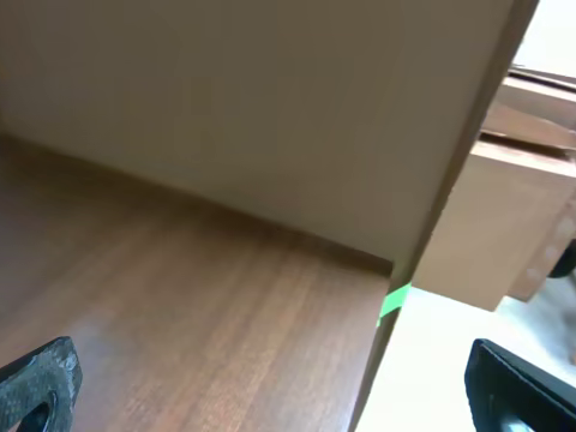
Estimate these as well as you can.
Say how far the point at (330, 367) is from the point at (102, 190). Measure in centimetres. Digits only.
46.1
Which is nearest the camera out of the point at (571, 133) and the point at (229, 105)?
point at (229, 105)
depth from camera for the point at (102, 190)
Measure in centimetres. Digits only.
63.2
Next: the point at (78, 400) or the point at (485, 135), which is closer to the camera?
point at (78, 400)
How far away from the viewer does the point at (330, 367) sit (centimetres)? Digits only.
41.5
